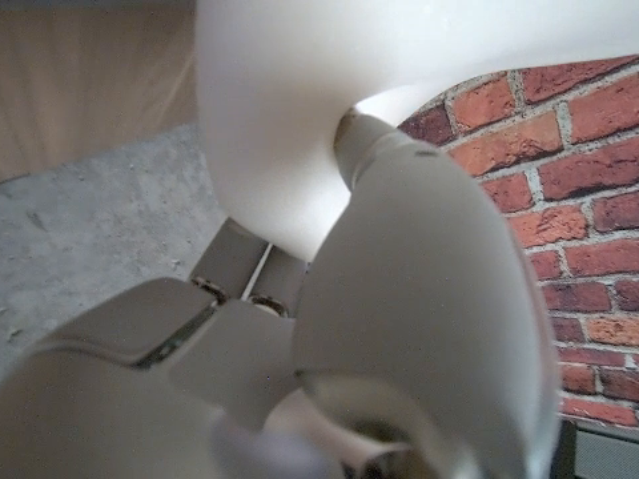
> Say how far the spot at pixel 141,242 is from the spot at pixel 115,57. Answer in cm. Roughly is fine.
Approx. 23 cm
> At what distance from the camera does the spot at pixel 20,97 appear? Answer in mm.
Approx. 170 mm
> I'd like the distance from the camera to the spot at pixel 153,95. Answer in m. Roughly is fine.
Approx. 0.24 m
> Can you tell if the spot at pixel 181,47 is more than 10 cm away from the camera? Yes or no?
Yes
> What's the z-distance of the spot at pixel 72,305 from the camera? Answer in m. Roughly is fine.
Approx. 0.32 m
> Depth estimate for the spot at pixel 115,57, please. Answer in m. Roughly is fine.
Approx. 0.18 m
